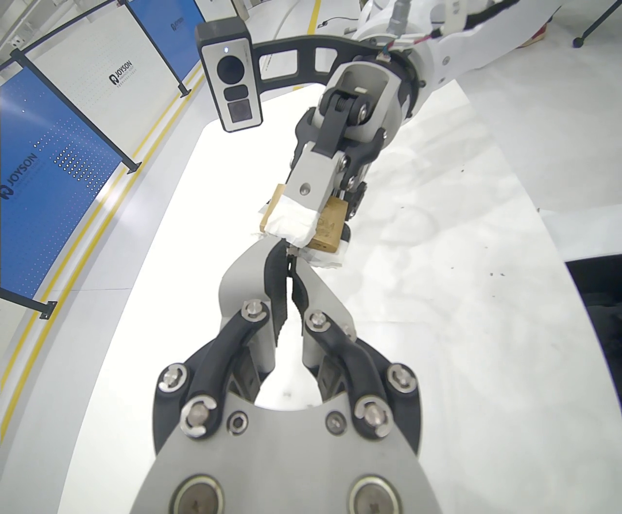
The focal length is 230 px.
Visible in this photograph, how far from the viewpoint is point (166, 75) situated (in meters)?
2.594

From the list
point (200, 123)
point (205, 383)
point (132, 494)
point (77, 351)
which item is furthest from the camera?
point (200, 123)

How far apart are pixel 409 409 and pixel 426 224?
26.5 cm

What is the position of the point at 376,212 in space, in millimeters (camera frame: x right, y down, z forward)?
(112, -63, 313)

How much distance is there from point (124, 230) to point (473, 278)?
2144 millimetres

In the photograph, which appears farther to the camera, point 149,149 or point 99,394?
point 149,149

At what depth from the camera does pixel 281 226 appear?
0.382 ft

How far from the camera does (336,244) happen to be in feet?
0.409

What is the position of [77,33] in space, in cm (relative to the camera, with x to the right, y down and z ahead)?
(-181.6, -189.3, 166.2)

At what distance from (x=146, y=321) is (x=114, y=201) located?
2.260m

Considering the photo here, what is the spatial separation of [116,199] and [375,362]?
2621mm

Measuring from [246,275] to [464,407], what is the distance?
21.9 cm

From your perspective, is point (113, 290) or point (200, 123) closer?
point (113, 290)

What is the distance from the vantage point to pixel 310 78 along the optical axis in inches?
7.30

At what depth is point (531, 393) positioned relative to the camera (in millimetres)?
173

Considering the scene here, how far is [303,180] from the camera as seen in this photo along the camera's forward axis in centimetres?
11.5

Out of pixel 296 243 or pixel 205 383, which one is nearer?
pixel 205 383

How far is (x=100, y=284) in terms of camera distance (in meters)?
1.521

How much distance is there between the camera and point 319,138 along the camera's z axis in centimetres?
11.5

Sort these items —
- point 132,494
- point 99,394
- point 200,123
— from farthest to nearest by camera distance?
point 200,123 → point 99,394 → point 132,494

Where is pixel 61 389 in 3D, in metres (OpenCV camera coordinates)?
(-1.310, 0.733, 1.194)

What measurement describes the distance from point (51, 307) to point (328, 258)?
7.419 ft

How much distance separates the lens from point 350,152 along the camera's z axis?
0.400ft
